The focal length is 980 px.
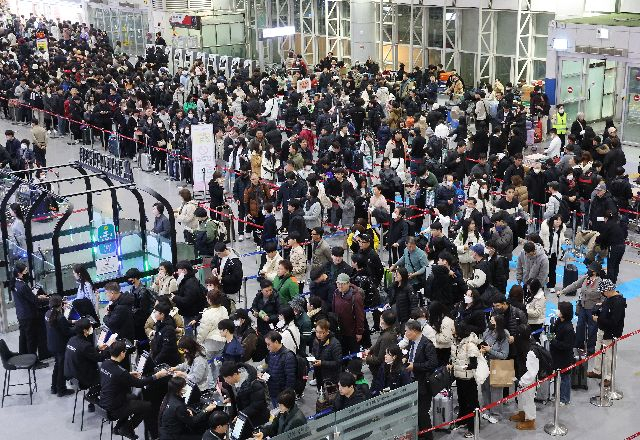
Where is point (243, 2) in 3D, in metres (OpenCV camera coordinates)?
(-3.40, -9.67, 43.59)

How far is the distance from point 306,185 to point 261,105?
406 inches

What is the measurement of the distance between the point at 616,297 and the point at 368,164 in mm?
9819

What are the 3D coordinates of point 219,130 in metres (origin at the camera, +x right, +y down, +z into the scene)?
(-2.43, -2.16, 23.70)

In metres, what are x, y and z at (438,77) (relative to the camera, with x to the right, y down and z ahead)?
(4.00, -4.81, 33.06)

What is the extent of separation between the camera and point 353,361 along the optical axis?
36.0 feet

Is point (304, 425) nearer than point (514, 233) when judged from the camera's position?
Yes

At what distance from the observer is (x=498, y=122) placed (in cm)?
2448

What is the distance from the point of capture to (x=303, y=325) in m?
12.1

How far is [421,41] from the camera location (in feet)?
117

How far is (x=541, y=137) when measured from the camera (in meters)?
27.0

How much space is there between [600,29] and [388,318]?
55.7ft

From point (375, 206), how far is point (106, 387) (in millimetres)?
7465

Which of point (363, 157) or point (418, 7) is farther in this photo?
point (418, 7)

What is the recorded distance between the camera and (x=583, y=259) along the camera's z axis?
56.9 feet

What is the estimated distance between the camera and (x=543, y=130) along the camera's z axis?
2719 cm

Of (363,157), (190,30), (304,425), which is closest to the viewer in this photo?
(304,425)

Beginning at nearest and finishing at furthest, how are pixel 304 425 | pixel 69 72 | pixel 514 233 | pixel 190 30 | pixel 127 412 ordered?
pixel 304 425, pixel 127 412, pixel 514 233, pixel 69 72, pixel 190 30

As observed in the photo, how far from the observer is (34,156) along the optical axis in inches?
935

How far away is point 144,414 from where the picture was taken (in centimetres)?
1122

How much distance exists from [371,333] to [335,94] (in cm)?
1583

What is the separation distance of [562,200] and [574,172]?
5.74ft
